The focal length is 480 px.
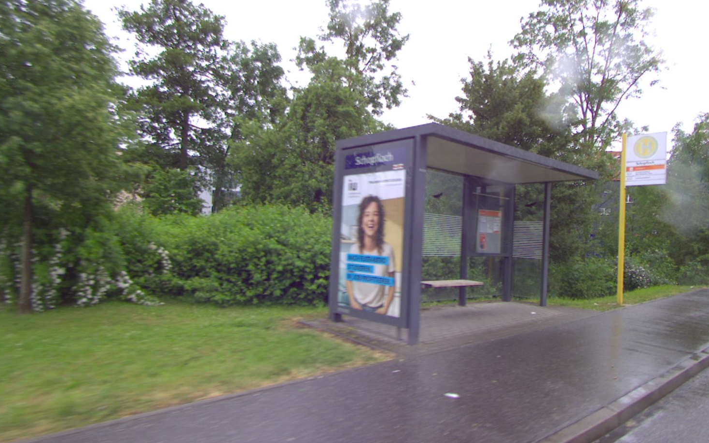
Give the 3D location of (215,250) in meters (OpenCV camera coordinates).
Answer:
(-3.11, 0.63, 10.77)

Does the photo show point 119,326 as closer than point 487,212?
Yes

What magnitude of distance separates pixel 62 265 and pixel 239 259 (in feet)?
10.8

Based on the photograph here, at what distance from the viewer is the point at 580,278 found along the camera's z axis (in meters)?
15.7

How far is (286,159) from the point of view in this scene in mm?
18023

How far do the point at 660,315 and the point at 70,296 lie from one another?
37.4 ft

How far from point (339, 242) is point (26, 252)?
6.04 meters

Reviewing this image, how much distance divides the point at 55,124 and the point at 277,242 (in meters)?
4.58

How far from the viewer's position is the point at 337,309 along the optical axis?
6.56 metres

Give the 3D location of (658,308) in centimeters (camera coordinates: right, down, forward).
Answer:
(576, 159, 885)

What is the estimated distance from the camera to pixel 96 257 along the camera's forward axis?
928 cm

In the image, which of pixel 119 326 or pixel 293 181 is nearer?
pixel 119 326

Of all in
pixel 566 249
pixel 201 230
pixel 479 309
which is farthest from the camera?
pixel 566 249

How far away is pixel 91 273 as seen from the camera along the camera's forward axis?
947cm

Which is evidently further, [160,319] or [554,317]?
[160,319]

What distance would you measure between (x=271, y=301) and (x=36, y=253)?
453 cm

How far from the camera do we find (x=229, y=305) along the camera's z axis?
407 inches

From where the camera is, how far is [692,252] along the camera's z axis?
56.2 ft

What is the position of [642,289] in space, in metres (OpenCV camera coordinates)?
(7.87, 1.77, 12.80)

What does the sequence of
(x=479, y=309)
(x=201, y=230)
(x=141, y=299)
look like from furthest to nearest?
1. (x=201, y=230)
2. (x=141, y=299)
3. (x=479, y=309)

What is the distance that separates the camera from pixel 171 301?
35.1 feet

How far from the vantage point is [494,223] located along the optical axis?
9.30 m

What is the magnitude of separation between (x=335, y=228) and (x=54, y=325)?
490 cm
